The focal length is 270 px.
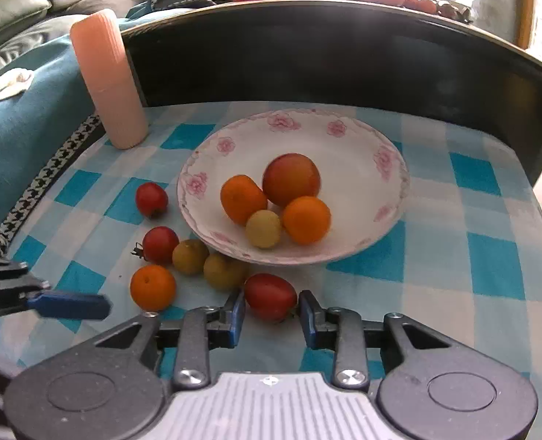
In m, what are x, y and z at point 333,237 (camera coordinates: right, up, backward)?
(0.043, -0.012, -0.186)

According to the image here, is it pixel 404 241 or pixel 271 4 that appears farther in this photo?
pixel 271 4

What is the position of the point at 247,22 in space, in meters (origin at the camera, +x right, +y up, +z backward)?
(-0.026, 0.230, -0.255)

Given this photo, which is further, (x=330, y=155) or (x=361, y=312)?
(x=330, y=155)

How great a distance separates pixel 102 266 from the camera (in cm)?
20.4

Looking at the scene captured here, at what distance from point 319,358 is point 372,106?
0.288 meters

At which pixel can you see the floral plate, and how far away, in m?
(385,194), 0.197 m

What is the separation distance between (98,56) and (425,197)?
0.369 m

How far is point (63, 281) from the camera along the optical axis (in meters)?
0.195

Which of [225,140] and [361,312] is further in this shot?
[225,140]

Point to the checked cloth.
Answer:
[489,264]

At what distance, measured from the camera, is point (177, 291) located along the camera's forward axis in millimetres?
184

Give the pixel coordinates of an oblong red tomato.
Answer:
(270,296)

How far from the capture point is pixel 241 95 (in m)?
0.349

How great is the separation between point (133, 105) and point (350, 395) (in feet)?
1.183

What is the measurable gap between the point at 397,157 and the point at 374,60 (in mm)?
138

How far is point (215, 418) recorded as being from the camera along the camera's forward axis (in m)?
0.042

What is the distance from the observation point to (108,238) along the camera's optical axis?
22.4 cm

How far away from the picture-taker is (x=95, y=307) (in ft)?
0.465

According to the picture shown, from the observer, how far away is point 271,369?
0.144 metres
